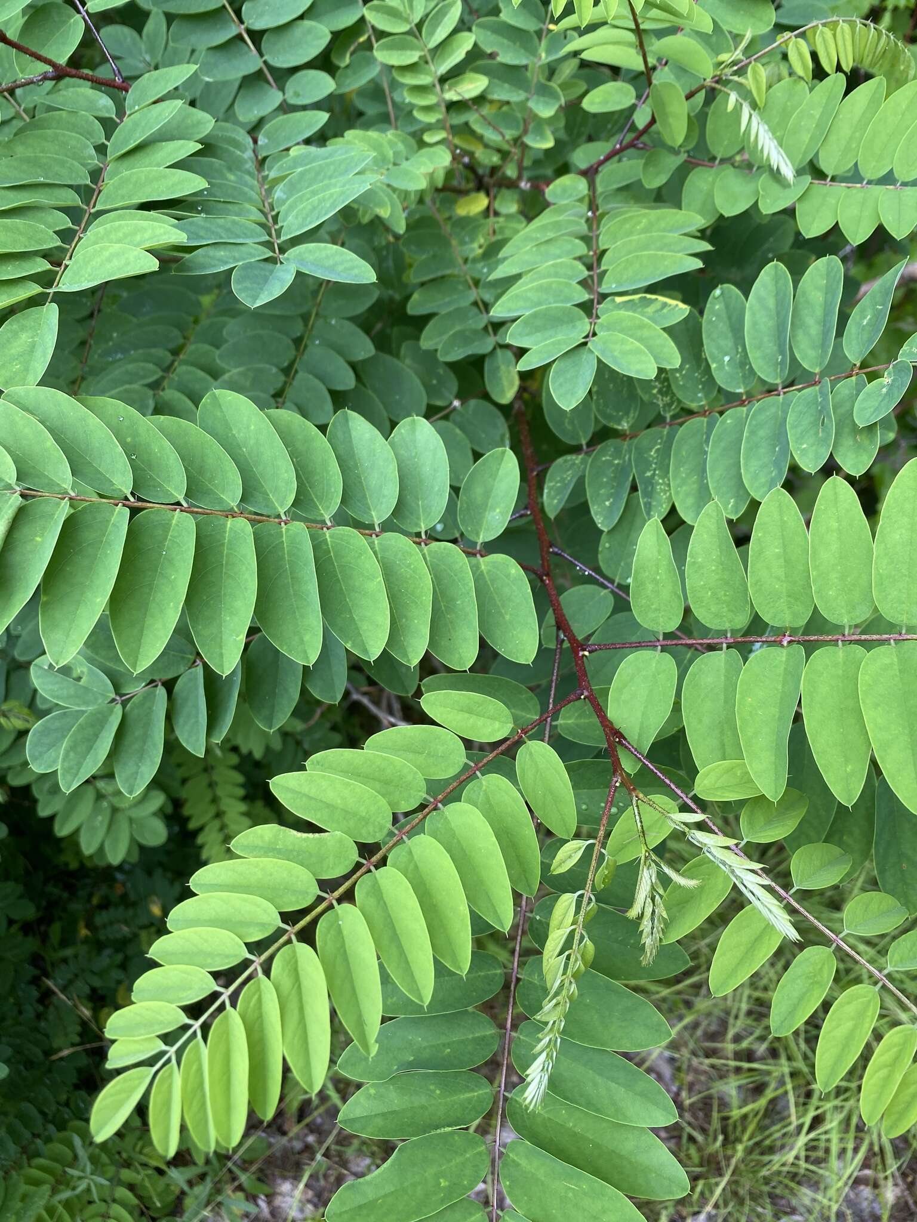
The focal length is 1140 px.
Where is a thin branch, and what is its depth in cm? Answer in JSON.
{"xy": [359, 875], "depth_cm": 30.5}
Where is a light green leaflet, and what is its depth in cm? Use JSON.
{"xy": [768, 713], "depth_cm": 31.5}
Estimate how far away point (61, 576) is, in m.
0.31
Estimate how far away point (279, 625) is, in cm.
33.8
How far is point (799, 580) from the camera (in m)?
0.33
